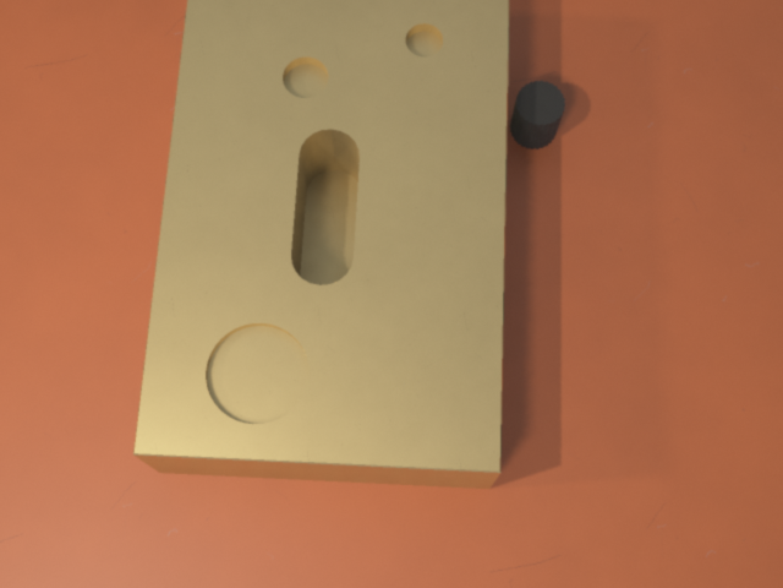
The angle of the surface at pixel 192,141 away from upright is 90 deg.
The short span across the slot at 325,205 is 24 millimetres.
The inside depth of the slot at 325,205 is 41 millimetres.
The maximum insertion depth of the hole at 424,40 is 6 millimetres.
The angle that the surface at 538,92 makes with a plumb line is 90 deg.
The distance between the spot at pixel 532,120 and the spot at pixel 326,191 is 95 millimetres.
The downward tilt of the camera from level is 73 deg.
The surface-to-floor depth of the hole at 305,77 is 6 millimetres.
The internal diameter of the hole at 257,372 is 39 millimetres.
